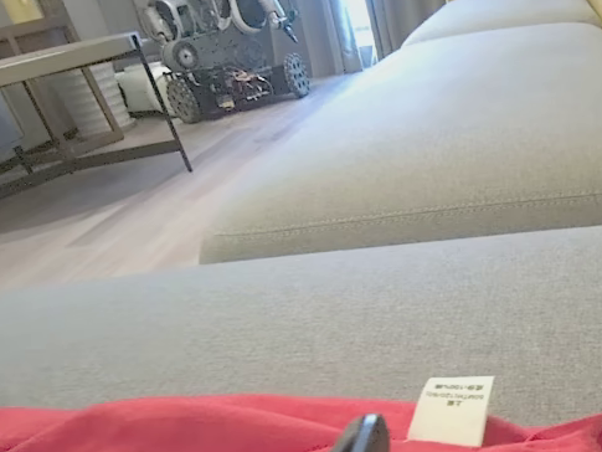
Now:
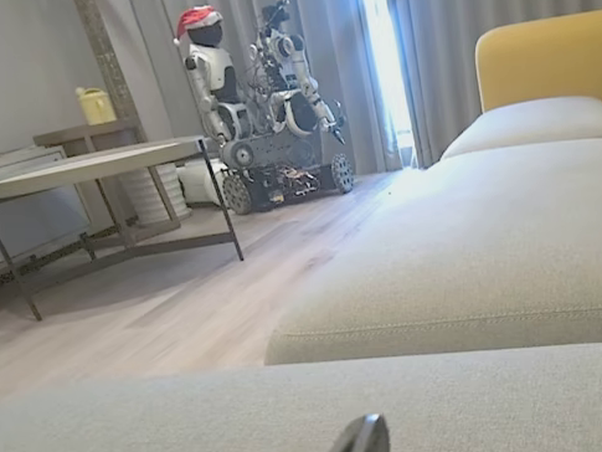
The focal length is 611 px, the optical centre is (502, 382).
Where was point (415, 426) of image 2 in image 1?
[348, 319]
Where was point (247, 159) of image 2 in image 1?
[191, 61]
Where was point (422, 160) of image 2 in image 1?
[382, 58]
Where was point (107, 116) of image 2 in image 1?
[32, 14]
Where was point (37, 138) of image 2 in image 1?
out of view
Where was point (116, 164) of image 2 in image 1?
[44, 64]
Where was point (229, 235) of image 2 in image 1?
[174, 143]
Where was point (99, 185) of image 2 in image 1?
[30, 93]
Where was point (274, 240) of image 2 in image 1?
[225, 149]
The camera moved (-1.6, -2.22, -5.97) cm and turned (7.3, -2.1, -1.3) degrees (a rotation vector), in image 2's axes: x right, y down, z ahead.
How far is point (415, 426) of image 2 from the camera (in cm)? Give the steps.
Match in image 1: (348, 319)
Lens distortion: small
Without the rotation = (348, 319) rotated by (-7.3, 2.1, 1.3) degrees = (373, 394)
Parallax in x = 373 − 415 = -42 px
Pixels from centre = 373 − 502 = -129 px
Depth = (focal length × move right − pixels from centre × move ahead) ÷ parallax = (611 × (-1.6) − (-129) × (-5.97)) ÷ (-42) = (-977.6 − 770.13) ÷ (-42) = -1747.73 ÷ (-42) = 41.6 cm
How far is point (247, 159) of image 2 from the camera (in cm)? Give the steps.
Match in image 1: (191, 61)
Lens distortion: small
Without the rotation = (191, 61) rotated by (-7.3, 2.1, 1.3) degrees = (241, 153)
Parallax in x = 241 − 247 = -6 px, too small to triangulate
Depth by eye ≈ 334.2 cm
